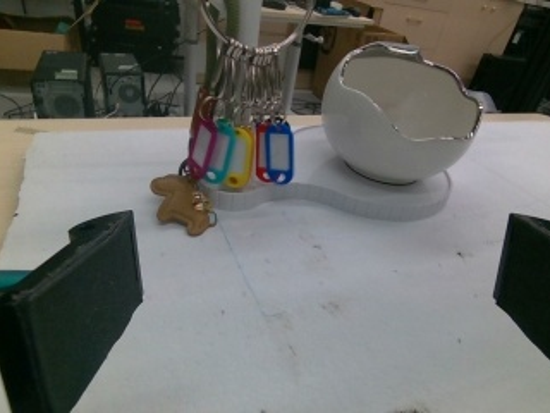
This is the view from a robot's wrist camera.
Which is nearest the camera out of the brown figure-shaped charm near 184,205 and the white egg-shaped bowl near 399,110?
the brown figure-shaped charm
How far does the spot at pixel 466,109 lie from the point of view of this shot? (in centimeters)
33 centimeters
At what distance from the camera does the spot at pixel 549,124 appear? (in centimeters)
63 centimeters
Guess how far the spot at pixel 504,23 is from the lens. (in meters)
2.69 meters
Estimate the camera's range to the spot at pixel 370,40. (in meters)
2.19 meters
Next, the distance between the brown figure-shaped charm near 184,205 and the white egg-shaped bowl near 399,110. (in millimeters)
242 millimeters
